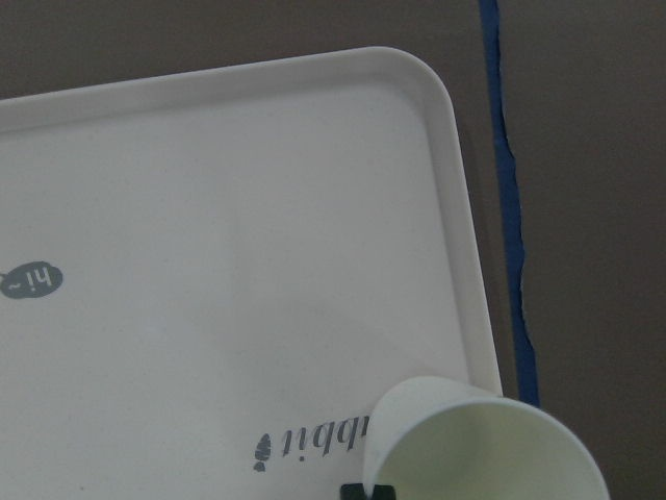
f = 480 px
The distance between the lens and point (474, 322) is 9.0 in.
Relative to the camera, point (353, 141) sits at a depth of 9.1 in.
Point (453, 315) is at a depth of 9.1 in.
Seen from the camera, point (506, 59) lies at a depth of 9.4 in.
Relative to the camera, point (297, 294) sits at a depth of 9.0 in.
